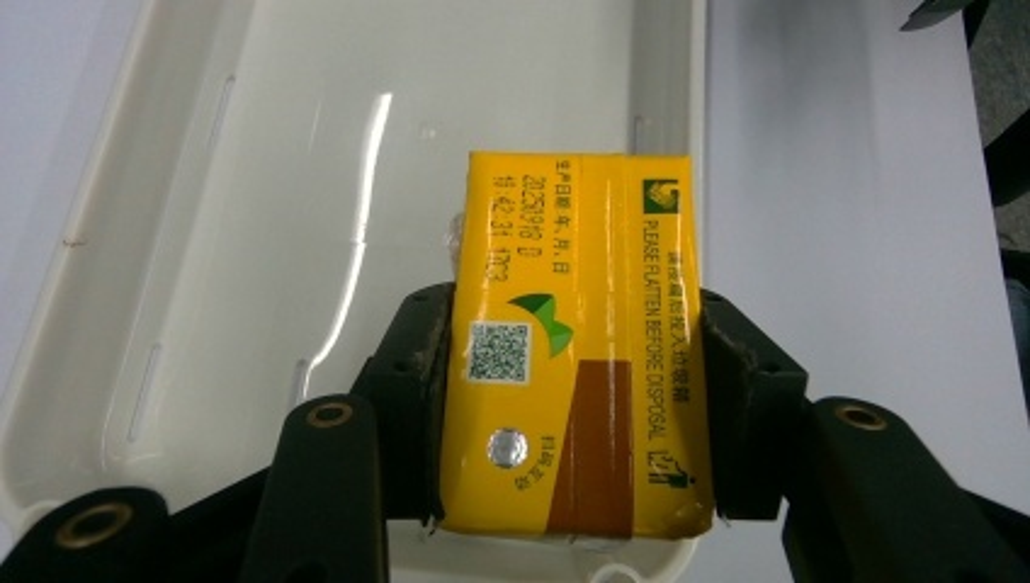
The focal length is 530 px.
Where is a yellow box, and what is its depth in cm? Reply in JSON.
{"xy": [576, 419], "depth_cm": 8.2}
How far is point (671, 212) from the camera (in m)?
0.095
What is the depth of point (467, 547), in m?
0.160
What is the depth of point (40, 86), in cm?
23.0
